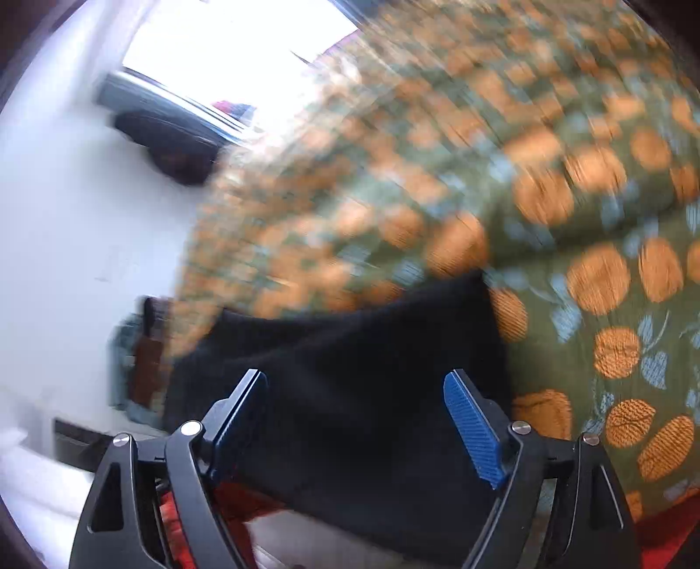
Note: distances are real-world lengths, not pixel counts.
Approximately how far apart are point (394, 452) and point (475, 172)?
223 millimetres

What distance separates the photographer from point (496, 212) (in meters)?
0.159

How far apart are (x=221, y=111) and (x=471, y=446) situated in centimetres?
329.5

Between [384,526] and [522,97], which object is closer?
[384,526]

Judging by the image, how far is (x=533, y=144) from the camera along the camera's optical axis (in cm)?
15.8

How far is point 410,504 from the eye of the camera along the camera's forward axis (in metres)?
0.129

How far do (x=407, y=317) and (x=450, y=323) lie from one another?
31 millimetres

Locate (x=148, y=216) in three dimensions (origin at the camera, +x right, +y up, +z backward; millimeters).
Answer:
(-1745, 719, -1725)

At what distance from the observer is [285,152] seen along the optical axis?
1.719 feet

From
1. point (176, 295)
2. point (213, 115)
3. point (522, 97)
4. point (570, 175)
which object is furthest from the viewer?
point (213, 115)

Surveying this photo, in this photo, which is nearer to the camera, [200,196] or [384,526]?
[384,526]

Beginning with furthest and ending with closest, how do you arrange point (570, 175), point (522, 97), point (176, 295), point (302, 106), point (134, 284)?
1. point (134, 284)
2. point (176, 295)
3. point (302, 106)
4. point (522, 97)
5. point (570, 175)

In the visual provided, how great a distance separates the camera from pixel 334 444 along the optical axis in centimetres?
18.3

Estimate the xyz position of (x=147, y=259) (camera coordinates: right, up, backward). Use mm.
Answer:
(-1660, 331, -1684)

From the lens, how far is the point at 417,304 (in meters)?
0.173

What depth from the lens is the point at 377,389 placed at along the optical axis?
0.178 meters

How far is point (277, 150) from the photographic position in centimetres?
57.5

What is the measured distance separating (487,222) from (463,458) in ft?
0.490

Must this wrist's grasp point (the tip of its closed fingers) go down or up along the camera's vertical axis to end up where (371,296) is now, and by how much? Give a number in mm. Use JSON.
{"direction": "up", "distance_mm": 40}

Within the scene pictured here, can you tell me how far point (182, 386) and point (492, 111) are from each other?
2.000 ft

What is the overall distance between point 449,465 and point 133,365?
1759 mm

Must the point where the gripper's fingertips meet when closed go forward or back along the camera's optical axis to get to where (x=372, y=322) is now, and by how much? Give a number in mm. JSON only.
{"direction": "forward", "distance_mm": 66}

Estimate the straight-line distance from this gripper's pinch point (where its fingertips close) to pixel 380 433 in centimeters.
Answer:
6.4

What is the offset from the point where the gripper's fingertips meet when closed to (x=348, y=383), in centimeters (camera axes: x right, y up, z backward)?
(-0.5, -2.5, -6.6)

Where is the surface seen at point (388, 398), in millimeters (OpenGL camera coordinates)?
(23, -64, -170)

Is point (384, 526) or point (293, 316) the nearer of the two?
point (384, 526)

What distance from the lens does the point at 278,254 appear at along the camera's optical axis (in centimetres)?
36.4
